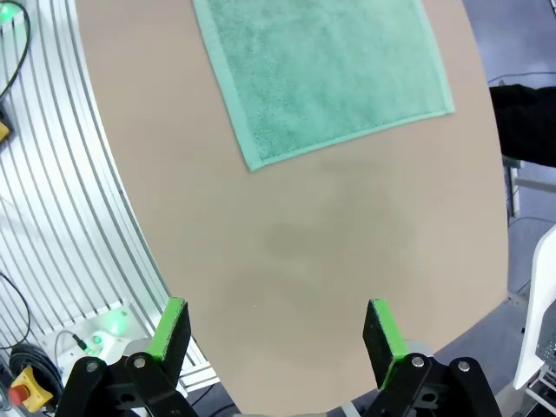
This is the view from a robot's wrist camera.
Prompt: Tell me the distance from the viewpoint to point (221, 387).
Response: about 144.1 centimeters

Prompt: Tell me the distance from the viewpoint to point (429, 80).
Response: about 40.8 centimeters

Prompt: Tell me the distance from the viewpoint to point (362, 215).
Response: about 42.5 centimeters

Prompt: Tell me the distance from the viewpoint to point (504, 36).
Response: about 145.1 centimeters

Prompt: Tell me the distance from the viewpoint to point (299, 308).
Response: about 43.1 centimeters

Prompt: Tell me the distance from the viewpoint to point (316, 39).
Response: about 35.9 centimeters

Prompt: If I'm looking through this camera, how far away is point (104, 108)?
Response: about 31.6 centimeters

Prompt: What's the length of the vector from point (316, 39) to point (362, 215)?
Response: about 24.3 centimeters

